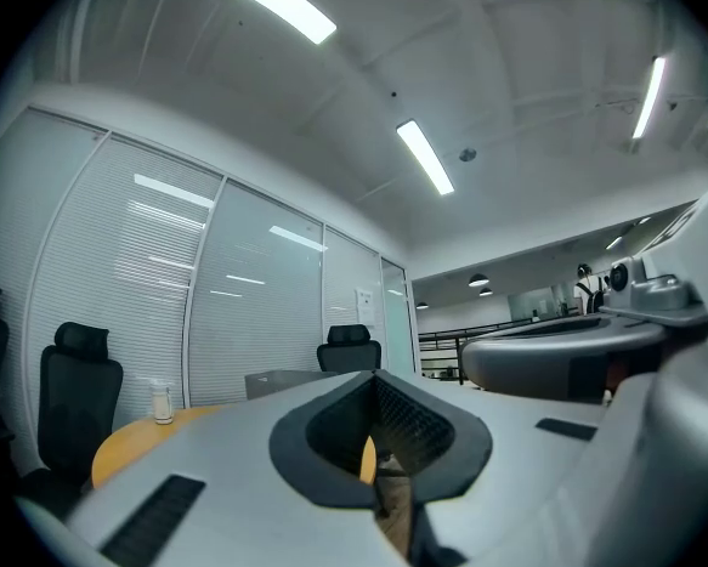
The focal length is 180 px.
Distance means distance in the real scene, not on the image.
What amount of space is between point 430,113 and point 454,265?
2366 mm

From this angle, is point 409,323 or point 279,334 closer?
point 279,334

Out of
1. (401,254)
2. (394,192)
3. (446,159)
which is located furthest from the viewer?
(401,254)

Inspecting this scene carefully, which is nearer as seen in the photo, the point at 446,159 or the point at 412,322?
the point at 446,159

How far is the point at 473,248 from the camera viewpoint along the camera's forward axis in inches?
108.21

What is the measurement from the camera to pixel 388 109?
1.678 m

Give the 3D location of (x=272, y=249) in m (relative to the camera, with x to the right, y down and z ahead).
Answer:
(-0.681, -0.280, 1.455)

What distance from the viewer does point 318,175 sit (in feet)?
6.761

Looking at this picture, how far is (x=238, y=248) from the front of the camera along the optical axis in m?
1.237

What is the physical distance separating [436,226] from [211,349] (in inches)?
148.75

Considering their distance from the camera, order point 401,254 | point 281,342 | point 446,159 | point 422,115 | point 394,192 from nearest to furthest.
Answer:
point 281,342 < point 422,115 < point 446,159 < point 394,192 < point 401,254

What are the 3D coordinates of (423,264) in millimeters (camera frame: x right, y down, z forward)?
(1311, -366, 3305)

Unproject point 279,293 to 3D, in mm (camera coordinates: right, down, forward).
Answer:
(-597, 80, 1432)

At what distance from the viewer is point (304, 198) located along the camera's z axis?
1813 mm

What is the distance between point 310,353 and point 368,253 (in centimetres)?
156.4

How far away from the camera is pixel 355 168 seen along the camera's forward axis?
2520mm

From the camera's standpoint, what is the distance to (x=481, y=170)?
2.356m

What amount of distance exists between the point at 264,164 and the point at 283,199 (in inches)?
16.56

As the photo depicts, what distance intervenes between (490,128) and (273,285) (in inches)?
131.96

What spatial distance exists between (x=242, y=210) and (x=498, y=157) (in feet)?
11.731

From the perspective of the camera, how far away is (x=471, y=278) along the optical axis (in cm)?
403.1

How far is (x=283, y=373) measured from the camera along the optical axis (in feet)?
2.775

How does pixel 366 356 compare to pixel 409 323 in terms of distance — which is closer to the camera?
pixel 366 356
